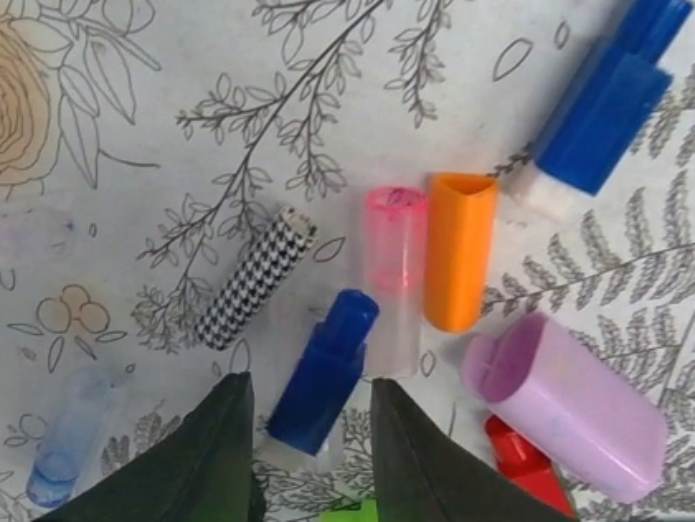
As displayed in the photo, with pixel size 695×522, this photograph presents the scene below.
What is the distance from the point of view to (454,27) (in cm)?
12.9

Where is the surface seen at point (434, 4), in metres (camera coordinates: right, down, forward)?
(0.015, -0.045, 0.128)

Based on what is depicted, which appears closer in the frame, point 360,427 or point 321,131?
point 321,131

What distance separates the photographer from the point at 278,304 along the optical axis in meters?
0.16

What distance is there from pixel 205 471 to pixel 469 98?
8.3cm

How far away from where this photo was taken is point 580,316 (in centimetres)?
15.2

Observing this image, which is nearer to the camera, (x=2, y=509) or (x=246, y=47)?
(x=246, y=47)

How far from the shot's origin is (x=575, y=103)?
4.81 inches

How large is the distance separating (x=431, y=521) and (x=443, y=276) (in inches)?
2.82

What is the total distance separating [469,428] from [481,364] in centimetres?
2.3

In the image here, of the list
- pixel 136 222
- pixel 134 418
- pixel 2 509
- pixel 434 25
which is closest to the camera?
pixel 434 25

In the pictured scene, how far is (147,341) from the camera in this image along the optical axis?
0.542ft

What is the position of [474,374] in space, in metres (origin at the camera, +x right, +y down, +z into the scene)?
(0.027, 0.024, 0.150)

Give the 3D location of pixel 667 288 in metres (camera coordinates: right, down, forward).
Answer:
(0.066, 0.006, 0.147)

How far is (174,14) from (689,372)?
0.13 metres

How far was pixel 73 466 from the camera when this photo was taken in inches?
6.97

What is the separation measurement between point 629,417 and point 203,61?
0.11 m

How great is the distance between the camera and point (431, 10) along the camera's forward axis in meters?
0.13

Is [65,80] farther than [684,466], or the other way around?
[684,466]

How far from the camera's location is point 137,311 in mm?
162

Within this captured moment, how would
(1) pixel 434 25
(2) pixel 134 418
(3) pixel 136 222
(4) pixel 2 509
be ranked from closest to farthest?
1. (1) pixel 434 25
2. (3) pixel 136 222
3. (2) pixel 134 418
4. (4) pixel 2 509

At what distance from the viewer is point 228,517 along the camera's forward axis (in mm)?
96

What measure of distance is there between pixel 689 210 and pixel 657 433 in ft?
0.15
